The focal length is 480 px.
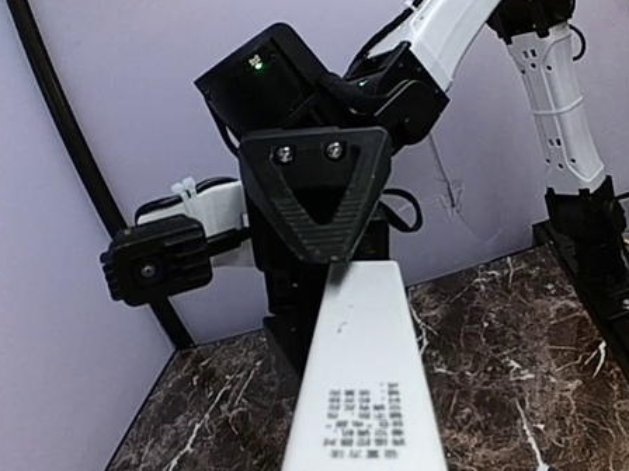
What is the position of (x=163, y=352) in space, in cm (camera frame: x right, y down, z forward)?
(-30.6, 23.4, 92.1)

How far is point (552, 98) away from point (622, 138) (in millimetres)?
362

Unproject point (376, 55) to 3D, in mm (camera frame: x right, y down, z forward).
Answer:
(46, -137, 345)

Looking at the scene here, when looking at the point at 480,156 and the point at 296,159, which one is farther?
the point at 480,156

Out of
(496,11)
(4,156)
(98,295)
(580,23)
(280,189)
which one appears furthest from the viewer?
(98,295)

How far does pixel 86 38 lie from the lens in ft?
2.518

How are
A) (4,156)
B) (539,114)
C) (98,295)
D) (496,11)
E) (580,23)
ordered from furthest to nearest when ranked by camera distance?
(98,295) → (4,156) → (580,23) → (539,114) → (496,11)

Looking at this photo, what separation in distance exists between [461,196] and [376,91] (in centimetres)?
51.4

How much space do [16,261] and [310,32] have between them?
57.9 centimetres

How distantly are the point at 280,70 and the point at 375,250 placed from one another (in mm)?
126

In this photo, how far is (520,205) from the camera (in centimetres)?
77.3

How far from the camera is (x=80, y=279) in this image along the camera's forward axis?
775 mm

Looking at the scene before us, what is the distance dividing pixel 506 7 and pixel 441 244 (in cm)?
46.6

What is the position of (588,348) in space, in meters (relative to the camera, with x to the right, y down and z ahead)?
(0.307, 0.129, 0.471)

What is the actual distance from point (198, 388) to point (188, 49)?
0.560 m

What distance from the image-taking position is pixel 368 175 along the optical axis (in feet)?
0.597

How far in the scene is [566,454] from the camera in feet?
1.206

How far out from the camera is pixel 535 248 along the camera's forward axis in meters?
0.708

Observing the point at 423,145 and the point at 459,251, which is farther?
the point at 459,251

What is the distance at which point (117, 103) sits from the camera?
0.809 m

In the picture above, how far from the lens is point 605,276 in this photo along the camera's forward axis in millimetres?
534

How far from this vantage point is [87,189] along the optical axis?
0.860m

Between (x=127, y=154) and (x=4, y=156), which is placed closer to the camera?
(x=4, y=156)
